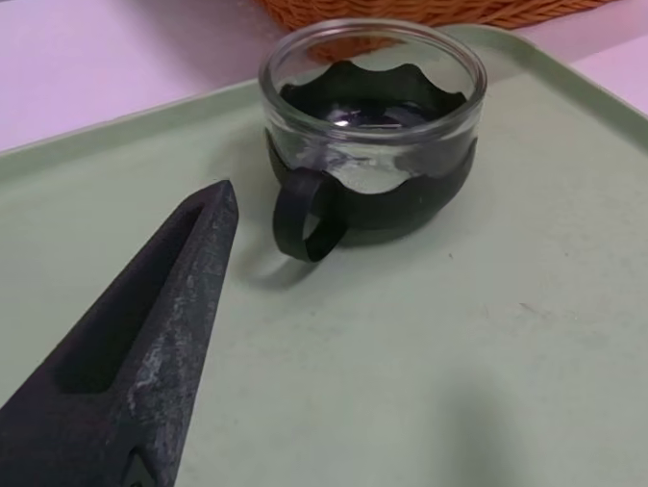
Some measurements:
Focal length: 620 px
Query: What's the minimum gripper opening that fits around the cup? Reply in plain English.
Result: Best guess: 0.071 m.
